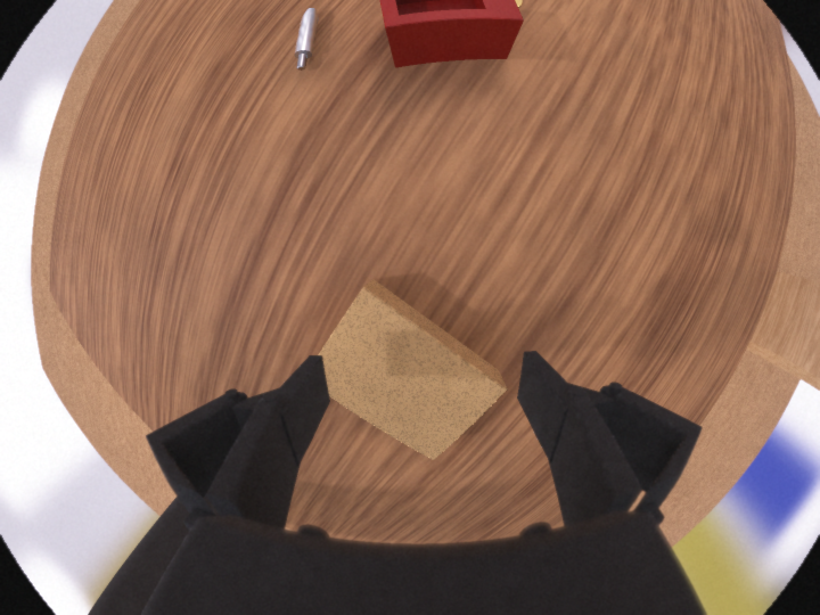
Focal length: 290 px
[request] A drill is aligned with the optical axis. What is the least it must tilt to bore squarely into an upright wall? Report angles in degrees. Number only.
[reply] 75
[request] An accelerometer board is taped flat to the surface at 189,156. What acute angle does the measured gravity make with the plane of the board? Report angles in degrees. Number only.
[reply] 90
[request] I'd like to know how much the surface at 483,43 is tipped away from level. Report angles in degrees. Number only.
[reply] 90
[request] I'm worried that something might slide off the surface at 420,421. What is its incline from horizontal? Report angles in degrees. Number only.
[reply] 0
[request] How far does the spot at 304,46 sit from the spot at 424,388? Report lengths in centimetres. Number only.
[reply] 20
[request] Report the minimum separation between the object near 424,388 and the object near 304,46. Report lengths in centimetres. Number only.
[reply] 13
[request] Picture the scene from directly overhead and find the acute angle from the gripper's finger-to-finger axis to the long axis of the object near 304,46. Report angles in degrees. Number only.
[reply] 87
